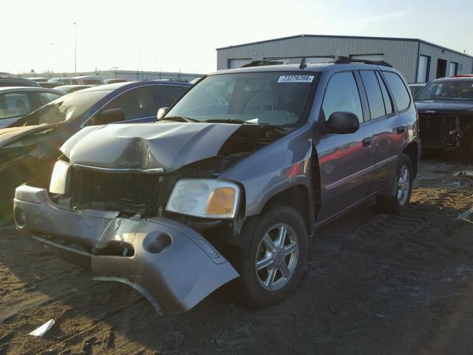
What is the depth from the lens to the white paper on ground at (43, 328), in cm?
305.3
